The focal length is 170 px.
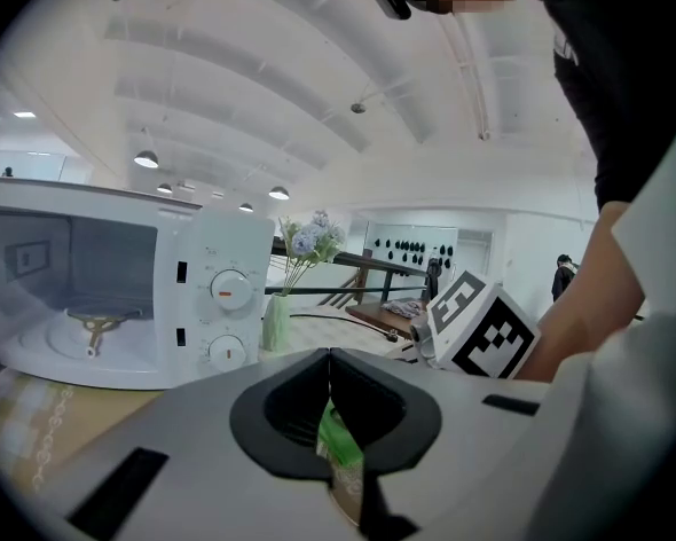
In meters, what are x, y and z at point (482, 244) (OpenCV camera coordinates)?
(3.715, -0.637, 3.750)

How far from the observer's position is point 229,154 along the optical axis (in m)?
3.47

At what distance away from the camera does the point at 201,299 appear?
14.4 cm

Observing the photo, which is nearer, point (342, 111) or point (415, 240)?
point (342, 111)

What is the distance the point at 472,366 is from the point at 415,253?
502.5 cm

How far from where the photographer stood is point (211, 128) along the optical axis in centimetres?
256.9

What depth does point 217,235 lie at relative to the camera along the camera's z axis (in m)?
0.15

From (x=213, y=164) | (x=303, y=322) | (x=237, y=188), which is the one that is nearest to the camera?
(x=303, y=322)

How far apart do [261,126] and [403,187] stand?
3.22m

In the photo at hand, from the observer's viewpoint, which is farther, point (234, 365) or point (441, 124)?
point (441, 124)

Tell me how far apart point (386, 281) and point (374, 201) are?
255.4 cm

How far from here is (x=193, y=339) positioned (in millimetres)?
142

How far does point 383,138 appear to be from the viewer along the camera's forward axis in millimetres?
3028

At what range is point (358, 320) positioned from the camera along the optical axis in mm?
685

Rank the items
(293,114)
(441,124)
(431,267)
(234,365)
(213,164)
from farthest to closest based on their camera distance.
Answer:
(213,164), (293,114), (441,124), (431,267), (234,365)

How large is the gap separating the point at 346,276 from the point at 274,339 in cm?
316.5

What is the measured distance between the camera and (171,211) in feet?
0.42

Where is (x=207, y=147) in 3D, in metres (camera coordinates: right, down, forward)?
(-3.182, -3.069, 3.078)

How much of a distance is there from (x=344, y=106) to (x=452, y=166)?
2169 millimetres

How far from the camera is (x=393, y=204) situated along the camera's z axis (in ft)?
10.68

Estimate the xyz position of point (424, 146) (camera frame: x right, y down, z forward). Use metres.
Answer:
(1.713, -2.397, 2.772)

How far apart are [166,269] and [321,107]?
3746mm

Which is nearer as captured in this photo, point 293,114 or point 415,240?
point 293,114
